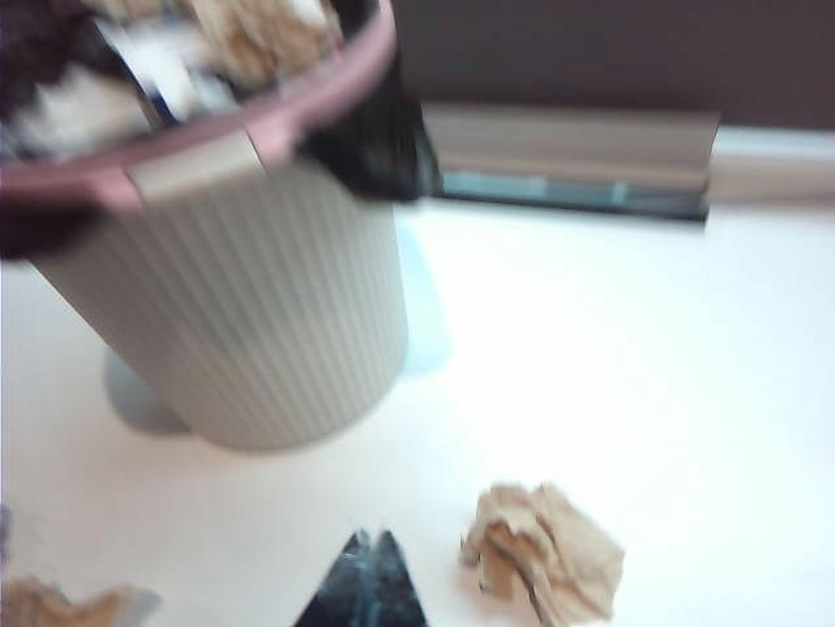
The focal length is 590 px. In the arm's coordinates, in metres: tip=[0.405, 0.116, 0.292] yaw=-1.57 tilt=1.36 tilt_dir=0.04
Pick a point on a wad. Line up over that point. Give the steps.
Wad: at (546, 549)
Where the gripper would land: below the image
Error right in the image ≈ 0.032 m
Error up in the image ≈ 0.098 m
Image right, in the arm's axes = (cos(yaw), sin(yaw)) = (cos(-1.57), sin(-1.57)) = (0.001, -1.000)
Image up, in the arm's axes = (-sin(yaw), cos(yaw)) = (1.000, 0.001)
Move = error right × image right + error up × image up = 0.032 × (0.001, -1.000) + 0.098 × (1.000, 0.001) = (0.098, -0.032) m
Target = tip + move = (0.405, 0.116) + (0.098, -0.032) = (0.503, 0.084) m
Distance to move = √(0.098² + (-0.032)²) = 0.103 m
Lined up to begin with (within 0.02 m)? 0.103 ≥ 0.02, so no
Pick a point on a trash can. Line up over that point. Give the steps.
Trash can: at (223, 299)
Where the gripper would land: below the image
Error right in the image ≈ -0.110 m
Error up in the image ≈ 0.170 m
Image right, in the arm's axes = (cos(yaw), sin(yaw)) = (cos(-1.57), sin(-1.57)) = (0.001, -1.000)
Image up, in the arm's axes = (-sin(yaw), cos(yaw)) = (1.000, 0.001)
Move = error right × image right + error up × image up = -0.110 × (0.001, -1.000) + 0.170 × (1.000, 0.001) = (0.170, 0.110) m
Target = tip + move = (0.405, 0.116) + (0.170, 0.110) = (0.575, 0.226) m
Distance to move = √(0.170² + 0.110²) = 0.202 m
Lined up to begin with (within 0.02 m)? 0.202 ≥ 0.02, so no
